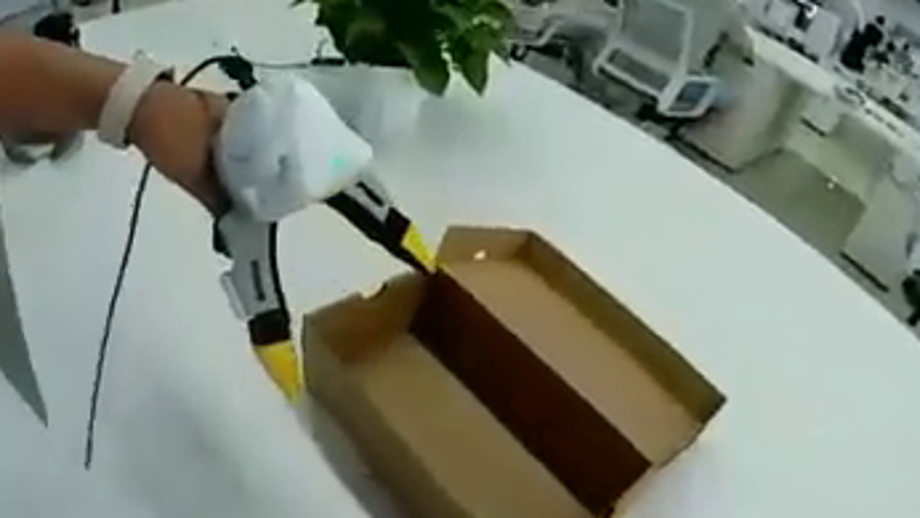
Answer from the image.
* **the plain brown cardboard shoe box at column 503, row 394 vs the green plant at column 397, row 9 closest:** the plain brown cardboard shoe box
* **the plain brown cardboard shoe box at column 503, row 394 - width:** 30 cm
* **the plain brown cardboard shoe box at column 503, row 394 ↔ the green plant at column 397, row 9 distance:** 60 cm
